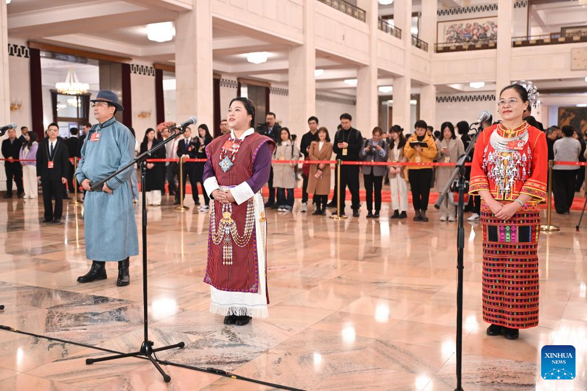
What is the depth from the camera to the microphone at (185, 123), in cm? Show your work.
Opposite edges: (170, 128), (197, 118)
Actual size parallel to the image plane ≈ 16.1 cm
Size in the image = √((197 − 170)² + (128 − 118)²) = 29 px
Focal length ≈ 590 px
Distance = focal length × actual size / size in the image = 590 × 16.1 / 29 = 327.6 cm
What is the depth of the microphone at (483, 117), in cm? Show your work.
Opposite edges: (487, 110), (478, 124)
Actual size parallel to the image plane ≈ 8.3 cm
Size in the image = √((487 − 478)² + (124 − 110)²) = 17 px
Distance = focal length × actual size / size in the image = 590 × 8.3 / 17 = 288.1 cm
